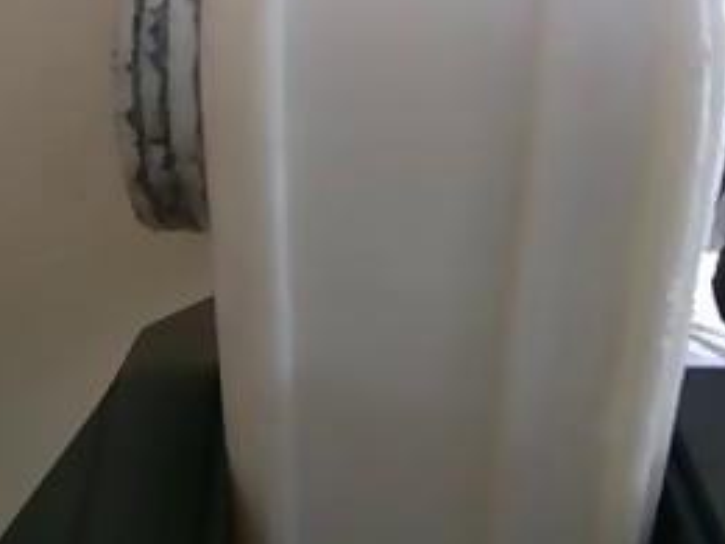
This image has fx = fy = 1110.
[INFO] point <637, 467> depth (from camera): 62 mm
[INFO] distance from camera to point <280, 458>: 62 mm
[INFO] point <135, 444> distance from viewpoint: 66 mm
[INFO] point <517, 121> depth (from camera): 57 mm
[INFO] depth to point <550, 447>: 61 mm
